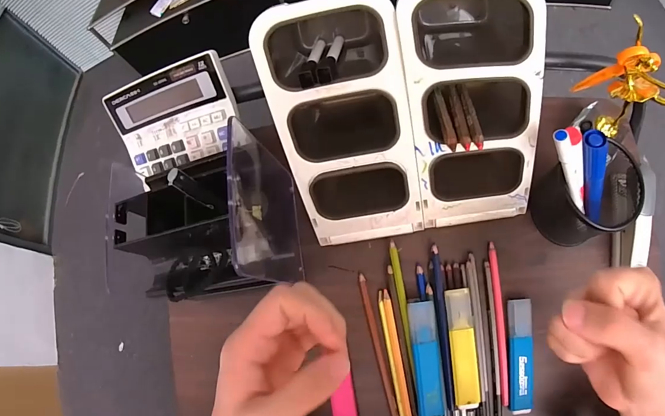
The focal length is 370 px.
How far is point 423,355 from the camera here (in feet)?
1.01

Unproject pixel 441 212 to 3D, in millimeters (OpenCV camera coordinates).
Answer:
(102, 3, 333)

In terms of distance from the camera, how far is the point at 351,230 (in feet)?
1.16

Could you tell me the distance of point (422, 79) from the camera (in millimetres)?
245

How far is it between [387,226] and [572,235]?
0.656 ft

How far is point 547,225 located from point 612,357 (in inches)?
7.81

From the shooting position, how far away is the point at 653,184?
0.875ft

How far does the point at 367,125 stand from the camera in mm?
318

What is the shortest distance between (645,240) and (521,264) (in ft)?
0.47

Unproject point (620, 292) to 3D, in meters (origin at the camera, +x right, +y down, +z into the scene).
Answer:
(0.164, 0.046, 0.156)

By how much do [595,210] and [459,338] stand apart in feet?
0.60

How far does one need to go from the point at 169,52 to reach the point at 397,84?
1.38m

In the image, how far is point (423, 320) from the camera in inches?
12.53

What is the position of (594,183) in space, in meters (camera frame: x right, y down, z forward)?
(0.224, -0.026, 0.256)

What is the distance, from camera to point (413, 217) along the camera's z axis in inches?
13.32

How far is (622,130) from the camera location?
1.018 ft

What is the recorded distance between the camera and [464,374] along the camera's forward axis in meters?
0.30
